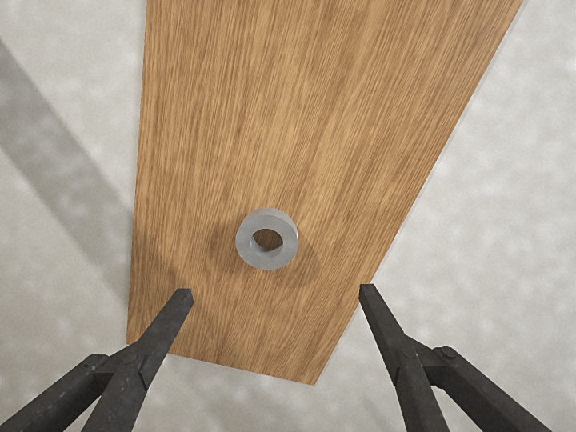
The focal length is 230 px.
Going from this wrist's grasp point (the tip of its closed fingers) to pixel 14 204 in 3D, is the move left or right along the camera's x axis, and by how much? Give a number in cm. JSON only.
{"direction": "left", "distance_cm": 27.0}

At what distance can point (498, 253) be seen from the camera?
0.812 ft

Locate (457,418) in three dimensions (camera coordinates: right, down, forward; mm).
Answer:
(259, 311, 357)

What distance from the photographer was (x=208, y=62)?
0.18 meters

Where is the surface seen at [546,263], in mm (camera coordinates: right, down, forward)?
(278, 51, 251)

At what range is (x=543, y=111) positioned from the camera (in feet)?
0.64

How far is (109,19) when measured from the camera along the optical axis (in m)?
0.18

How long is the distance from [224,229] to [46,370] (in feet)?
1.17

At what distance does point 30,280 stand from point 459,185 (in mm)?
477

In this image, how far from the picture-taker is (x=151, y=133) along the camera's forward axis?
0.20 metres

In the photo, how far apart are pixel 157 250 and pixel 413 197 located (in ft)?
0.88

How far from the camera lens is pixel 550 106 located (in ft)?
0.64

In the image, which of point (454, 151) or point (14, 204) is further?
point (14, 204)

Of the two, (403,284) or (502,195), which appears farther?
(403,284)

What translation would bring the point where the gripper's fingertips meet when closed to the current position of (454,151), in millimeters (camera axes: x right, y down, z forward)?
(157, -102, 77)

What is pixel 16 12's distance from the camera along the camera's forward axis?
17.7cm

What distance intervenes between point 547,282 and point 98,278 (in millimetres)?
508

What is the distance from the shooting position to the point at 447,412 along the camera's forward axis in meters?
0.35

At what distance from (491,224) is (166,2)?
0.34 m

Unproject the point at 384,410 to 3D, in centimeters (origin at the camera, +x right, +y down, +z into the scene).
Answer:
(14.6, 29.5, 35.2)

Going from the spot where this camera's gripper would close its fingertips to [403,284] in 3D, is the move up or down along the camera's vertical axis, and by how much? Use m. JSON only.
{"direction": "down", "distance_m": 0.034}

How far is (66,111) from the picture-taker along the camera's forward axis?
0.20 m

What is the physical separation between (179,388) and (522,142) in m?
0.50

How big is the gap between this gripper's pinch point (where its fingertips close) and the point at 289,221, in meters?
0.10
